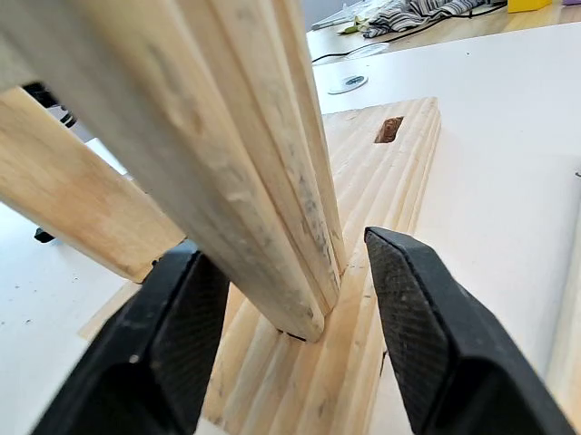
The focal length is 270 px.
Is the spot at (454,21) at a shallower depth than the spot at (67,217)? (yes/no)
No

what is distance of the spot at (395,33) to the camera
63.2 cm

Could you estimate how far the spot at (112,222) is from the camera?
16.7 cm

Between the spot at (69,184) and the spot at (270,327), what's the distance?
13.6 cm

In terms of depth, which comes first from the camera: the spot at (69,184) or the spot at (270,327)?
The spot at (270,327)

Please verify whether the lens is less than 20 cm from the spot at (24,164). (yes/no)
Yes

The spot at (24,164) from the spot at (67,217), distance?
3.2 cm

